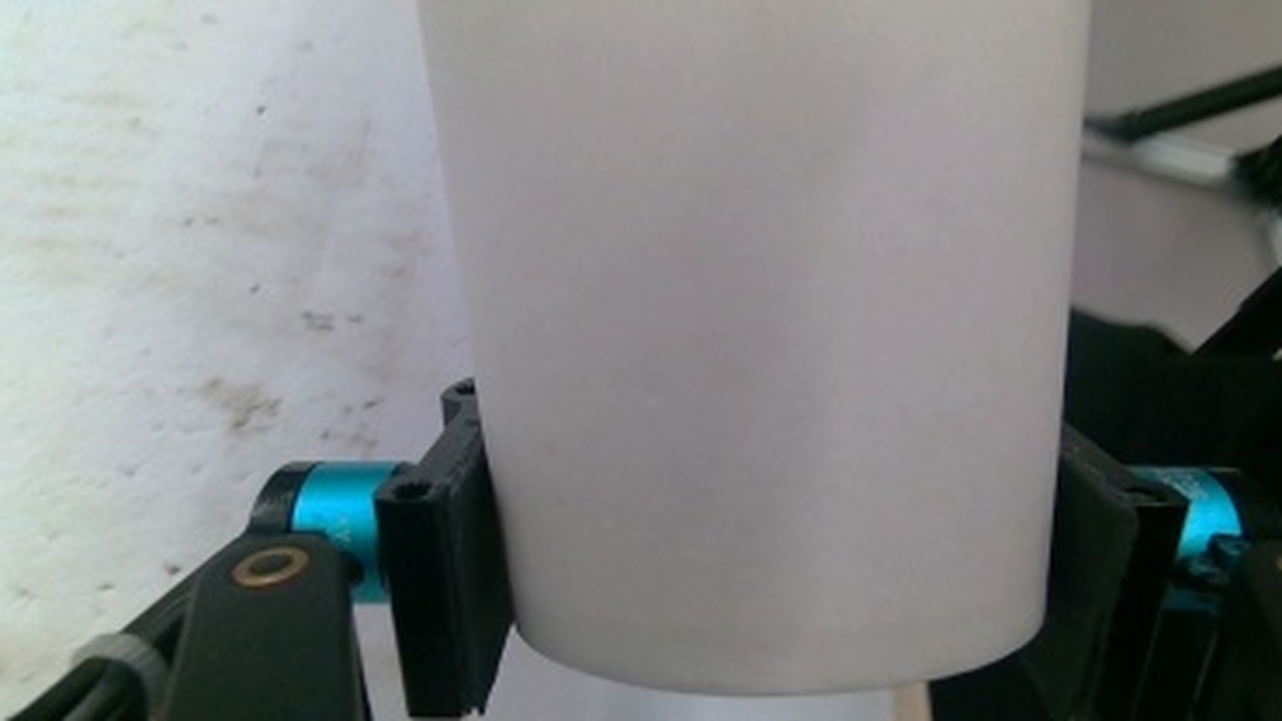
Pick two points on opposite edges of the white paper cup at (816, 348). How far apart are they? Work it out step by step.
Actual span ≈ 6.0 cm
Opposite edges: (472, 348), (1065, 348)
Apparent span = 1065 - 472 = 593 px
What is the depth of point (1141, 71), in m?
1.489
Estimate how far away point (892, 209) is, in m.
0.064
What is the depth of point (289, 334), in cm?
20.9
